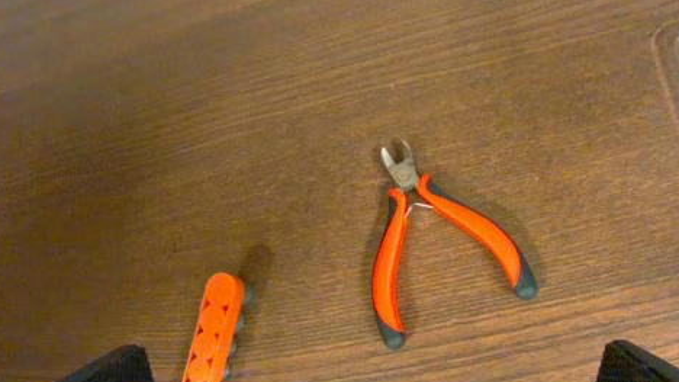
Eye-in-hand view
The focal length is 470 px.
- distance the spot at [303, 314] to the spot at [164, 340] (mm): 94
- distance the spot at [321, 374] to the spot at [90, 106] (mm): 282
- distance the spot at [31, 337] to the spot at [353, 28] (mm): 303
